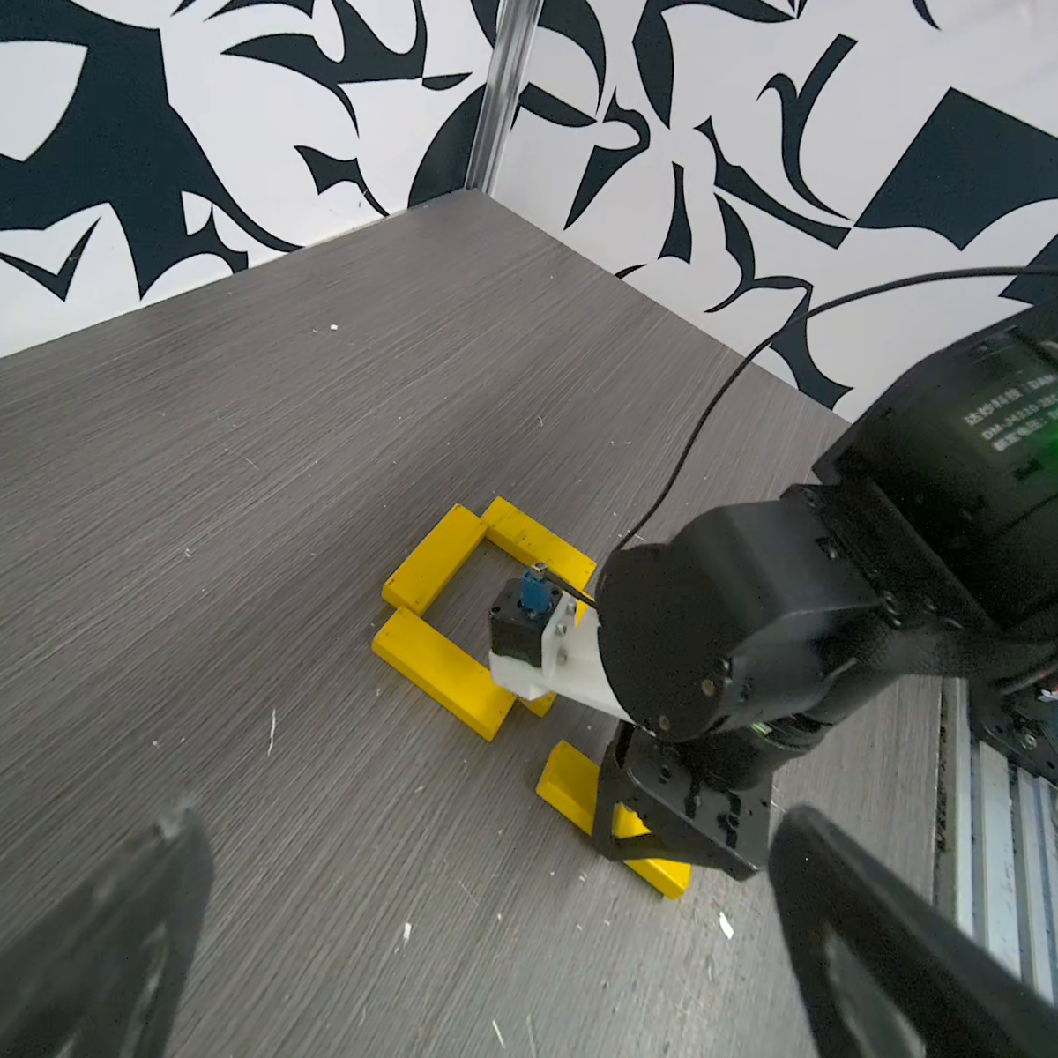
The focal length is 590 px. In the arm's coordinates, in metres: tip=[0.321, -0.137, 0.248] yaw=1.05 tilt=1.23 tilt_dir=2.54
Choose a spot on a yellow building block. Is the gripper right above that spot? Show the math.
Yellow building block: at (413, 648)
Going straight down, the gripper lands at: (354, 1005)
Error right in the picture ≈ 0.012 m
Error up in the picture ≈ 0.159 m
Picture right, in the arm's axes = (cos(yaw), sin(yaw)) = (cos(1.05), sin(1.05)) = (0.498, 0.867)
Picture up, in the arm's axes = (-sin(yaw), cos(yaw)) = (-0.867, 0.498)
Move = error right · picture right + error up · picture up = 0.012 · (0.498, 0.867) + 0.159 · (-0.867, 0.498) = (-0.132, 0.090) m
Goal = tip + move = (0.321, -0.137) + (-0.132, 0.090) = (0.189, -0.047) m
Distance to move = √((-0.132)² + 0.090²) = 0.160 m
Lined up (within 0.02 m)? 0.160 ≥ 0.02, so no
